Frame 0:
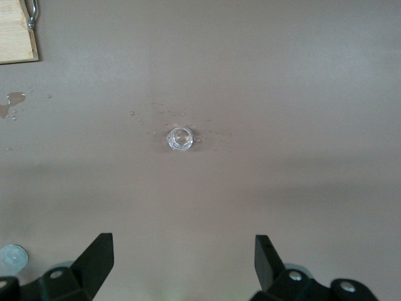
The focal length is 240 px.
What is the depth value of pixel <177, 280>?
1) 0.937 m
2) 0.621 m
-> 2)
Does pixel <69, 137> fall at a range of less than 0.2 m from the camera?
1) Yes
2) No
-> 2)
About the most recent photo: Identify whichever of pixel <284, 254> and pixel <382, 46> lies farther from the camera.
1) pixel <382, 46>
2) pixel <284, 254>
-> 2)
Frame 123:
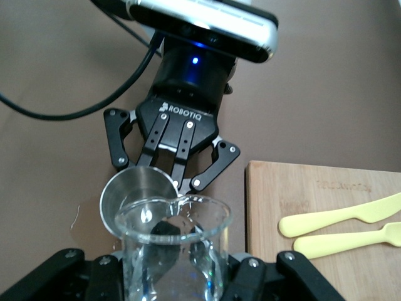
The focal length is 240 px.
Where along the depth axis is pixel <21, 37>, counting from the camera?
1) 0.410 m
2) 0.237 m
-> 1)
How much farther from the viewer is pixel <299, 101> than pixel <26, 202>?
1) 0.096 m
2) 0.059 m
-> 1)
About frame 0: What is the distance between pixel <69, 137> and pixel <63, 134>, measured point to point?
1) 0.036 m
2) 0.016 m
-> 2)
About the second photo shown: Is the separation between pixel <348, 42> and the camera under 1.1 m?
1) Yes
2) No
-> 1)
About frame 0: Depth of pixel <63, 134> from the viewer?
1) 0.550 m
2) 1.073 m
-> 1)
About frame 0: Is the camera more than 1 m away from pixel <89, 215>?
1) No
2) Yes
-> 1)
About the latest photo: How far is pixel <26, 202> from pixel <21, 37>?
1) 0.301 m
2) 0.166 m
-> 1)
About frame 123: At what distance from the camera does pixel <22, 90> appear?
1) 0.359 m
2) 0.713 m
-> 1)
